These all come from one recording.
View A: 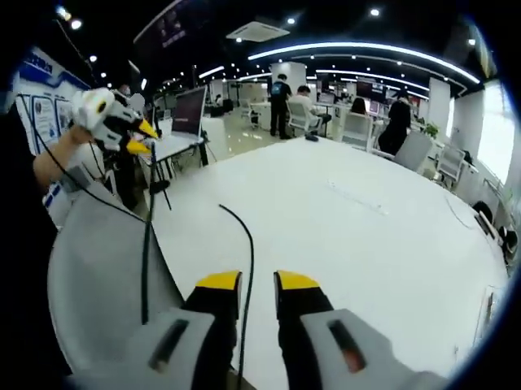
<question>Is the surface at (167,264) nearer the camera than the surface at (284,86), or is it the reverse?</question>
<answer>The surface at (167,264).</answer>
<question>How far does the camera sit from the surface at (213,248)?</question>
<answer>Roughly 38.4 centimeters.</answer>
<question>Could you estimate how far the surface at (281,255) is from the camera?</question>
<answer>Roughly 36.4 centimeters.</answer>
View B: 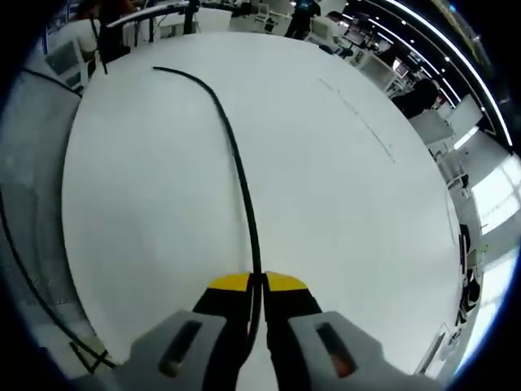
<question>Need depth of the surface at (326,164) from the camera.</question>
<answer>Roughly 22.3 centimeters.</answer>
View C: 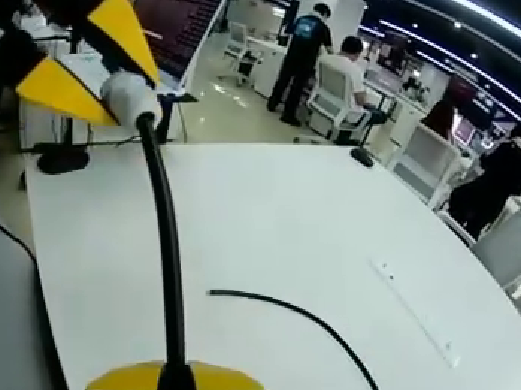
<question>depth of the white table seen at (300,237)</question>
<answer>Roughly 59.2 centimeters.</answer>
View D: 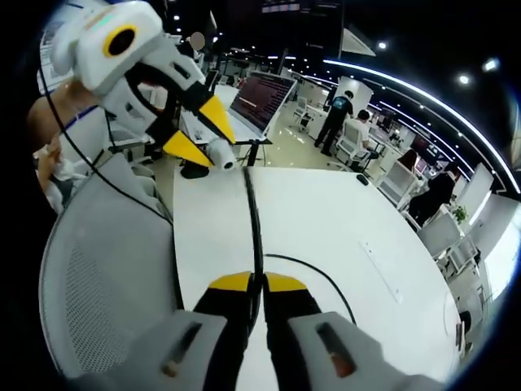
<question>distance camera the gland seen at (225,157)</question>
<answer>Roughly 13.3 centimeters.</answer>
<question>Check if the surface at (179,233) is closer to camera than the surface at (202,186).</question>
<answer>Yes.</answer>
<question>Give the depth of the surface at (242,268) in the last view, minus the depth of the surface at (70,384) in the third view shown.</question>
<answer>13.2 centimeters.</answer>
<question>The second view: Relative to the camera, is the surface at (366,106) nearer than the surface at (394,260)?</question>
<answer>No.</answer>
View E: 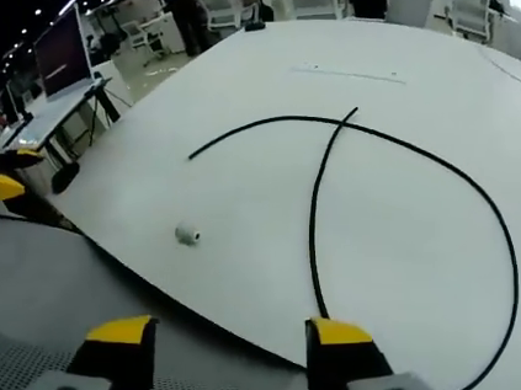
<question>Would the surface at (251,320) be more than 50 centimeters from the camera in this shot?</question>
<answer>No.</answer>
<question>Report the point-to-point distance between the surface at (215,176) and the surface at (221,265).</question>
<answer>Roughly 15.4 centimeters.</answer>
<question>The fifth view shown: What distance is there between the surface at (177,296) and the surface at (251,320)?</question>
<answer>Roughly 9.5 centimeters.</answer>
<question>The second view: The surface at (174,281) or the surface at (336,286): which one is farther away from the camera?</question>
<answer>The surface at (336,286).</answer>
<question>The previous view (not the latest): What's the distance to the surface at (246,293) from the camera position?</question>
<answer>Roughly 7.8 centimeters.</answer>
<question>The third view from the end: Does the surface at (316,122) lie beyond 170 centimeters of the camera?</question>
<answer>Yes.</answer>
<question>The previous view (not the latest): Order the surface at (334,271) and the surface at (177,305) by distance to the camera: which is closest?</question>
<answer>The surface at (177,305).</answer>
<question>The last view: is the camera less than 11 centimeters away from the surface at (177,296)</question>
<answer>No.</answer>
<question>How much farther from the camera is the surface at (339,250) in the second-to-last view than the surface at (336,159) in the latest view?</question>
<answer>10.7 centimeters.</answer>
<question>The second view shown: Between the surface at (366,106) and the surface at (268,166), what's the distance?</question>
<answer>Roughly 43.5 centimeters.</answer>
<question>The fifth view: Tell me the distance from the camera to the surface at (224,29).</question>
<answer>Roughly 252.3 centimeters.</answer>
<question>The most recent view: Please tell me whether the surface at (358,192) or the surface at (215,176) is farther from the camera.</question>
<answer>The surface at (215,176).</answer>
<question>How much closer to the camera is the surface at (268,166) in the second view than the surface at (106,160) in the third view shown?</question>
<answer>37.2 centimeters.</answer>
